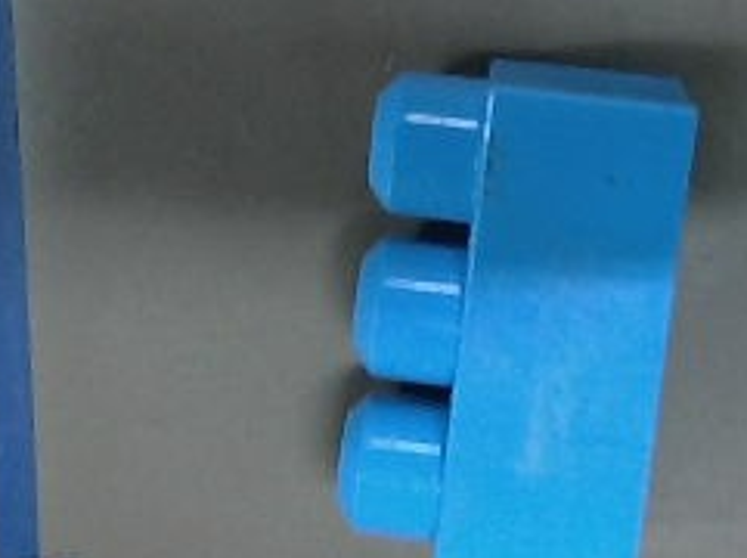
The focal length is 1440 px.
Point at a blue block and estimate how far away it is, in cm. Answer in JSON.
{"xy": [516, 466], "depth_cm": 26.2}
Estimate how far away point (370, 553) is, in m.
0.30
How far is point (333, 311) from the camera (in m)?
0.29
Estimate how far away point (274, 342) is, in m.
0.29
